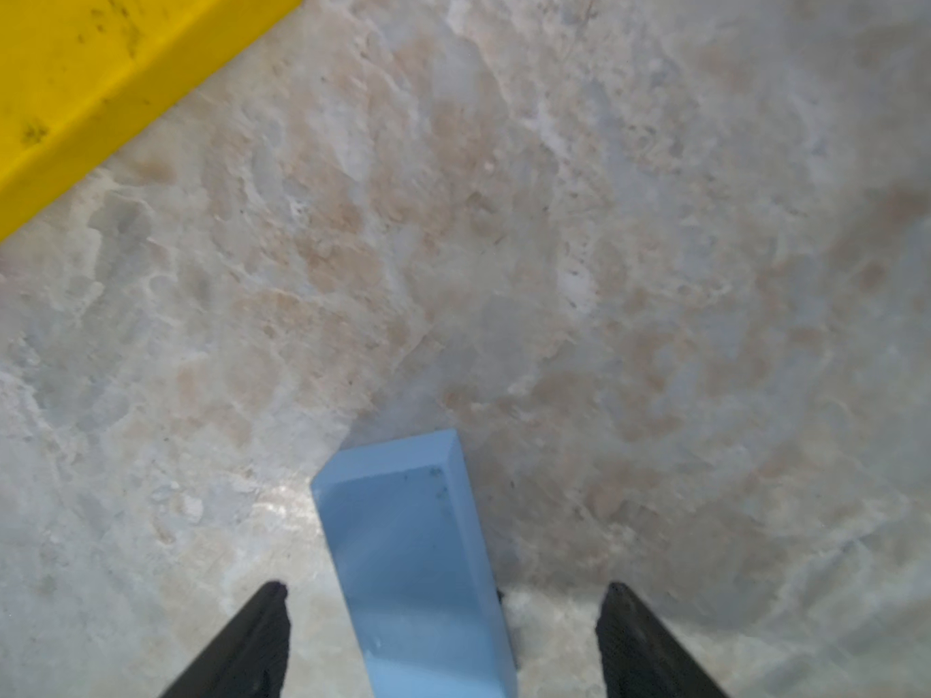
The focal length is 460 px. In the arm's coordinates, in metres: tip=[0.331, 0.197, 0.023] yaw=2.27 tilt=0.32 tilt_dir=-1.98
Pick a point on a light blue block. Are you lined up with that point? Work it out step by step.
Light blue block: at (393, 496)
Where the gripper would land: (451, 608)
Gap right in the image ≈ -0.011 m
Gap up in the image ≈ 0.025 m
Image right, in the arm's axes = (cos(yaw), sin(yaw)) = (cos(2.27), sin(2.27)) = (-0.644, 0.765)
Image up, in the arm's axes = (-sin(yaw), cos(yaw)) = (-0.765, -0.644)
Move = gap right * image right + gap up * image up = -0.011 * (-0.644, 0.765) + 0.025 * (-0.765, -0.644) = (-0.012, -0.025) m
New position = tip + move = (0.331, 0.197) + (-0.012, -0.025) = (0.319, 0.172) m
Length of the move = sqrt((-0.012)^2 + (-0.025)^2) = 0.028 m
Lined up (within 0.02 m)? 0.028 >= 0.02, so no
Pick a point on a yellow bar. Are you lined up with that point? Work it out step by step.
Yellow bar: at (71, 34)
Where the gripper would land: (451, 608)
Gap right in the image ≈ -0.068 m
Gap up in the image ≈ 0.103 m
Image right, in the arm's axes = (cos(yaw), sin(yaw)) = (cos(2.27), sin(2.27)) = (-0.644, 0.765)
Image up, in the arm's axes = (-sin(yaw), cos(yaw)) = (-0.765, -0.644)
Move = gap right * image right + gap up * image up = -0.068 * (-0.644, 0.765) + 0.103 * (-0.765, -0.644) = (-0.035, -0.118) m
New position = tip + move = (0.331, 0.197) + (-0.035, -0.118) = (0.296, 0.079) m
Length of the move = sqrt((-0.035)^2 + (-0.118)^2) = 0.123 m
Lined up (within 0.02 m)? 0.123 >= 0.02, so no
